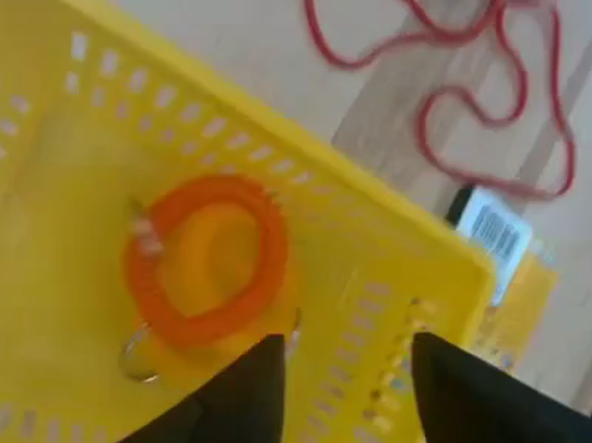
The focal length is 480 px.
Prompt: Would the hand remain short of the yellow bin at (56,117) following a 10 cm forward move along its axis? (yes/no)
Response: No

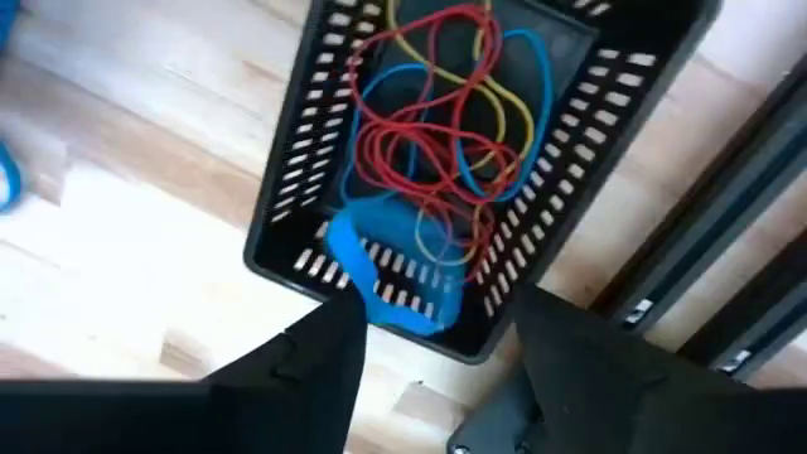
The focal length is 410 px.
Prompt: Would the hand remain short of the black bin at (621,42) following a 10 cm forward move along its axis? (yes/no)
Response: No

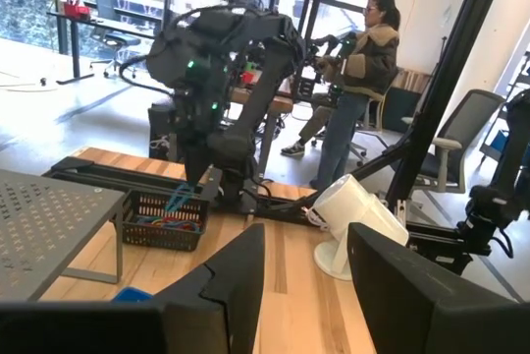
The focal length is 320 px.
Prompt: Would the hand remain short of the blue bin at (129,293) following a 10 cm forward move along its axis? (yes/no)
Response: Yes

